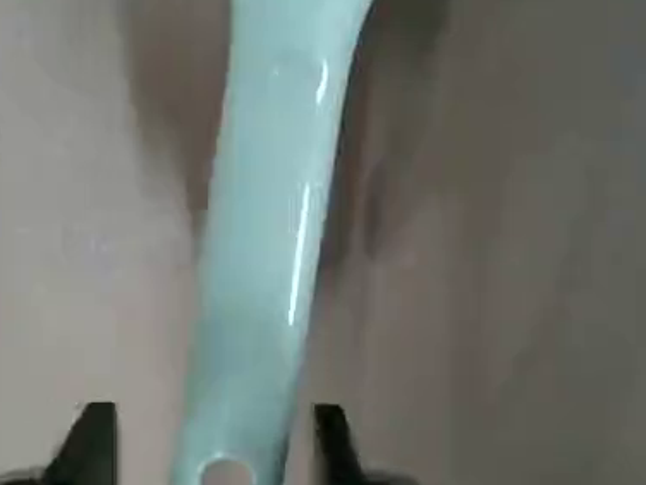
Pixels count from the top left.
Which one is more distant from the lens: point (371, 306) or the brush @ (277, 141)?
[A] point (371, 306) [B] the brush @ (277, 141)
[A] point (371, 306)
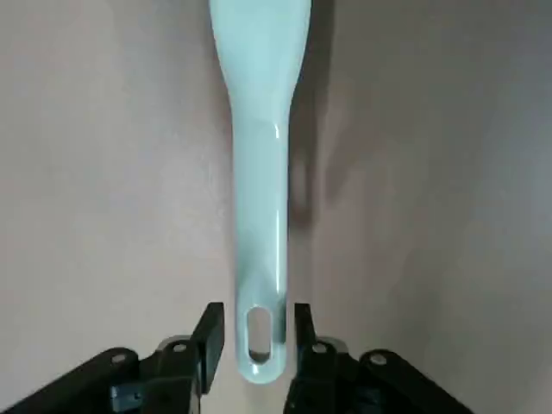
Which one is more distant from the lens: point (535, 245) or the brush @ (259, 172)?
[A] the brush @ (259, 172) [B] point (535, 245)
[B] point (535, 245)
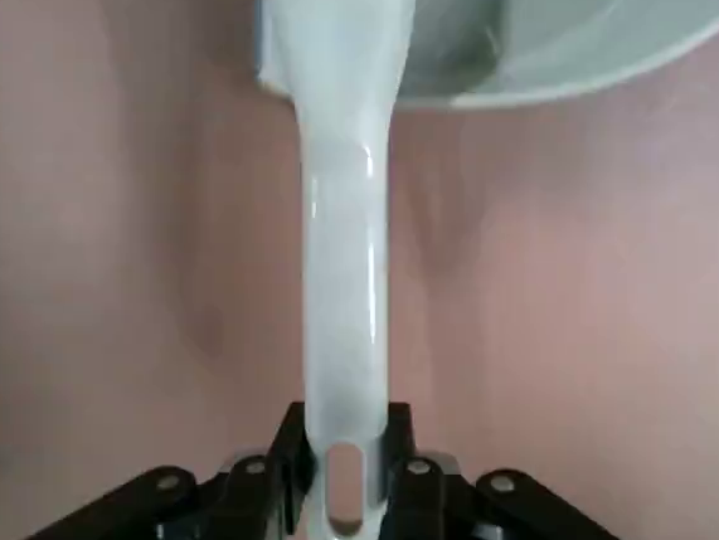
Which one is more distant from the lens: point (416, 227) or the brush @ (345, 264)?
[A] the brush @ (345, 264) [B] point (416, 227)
[B] point (416, 227)
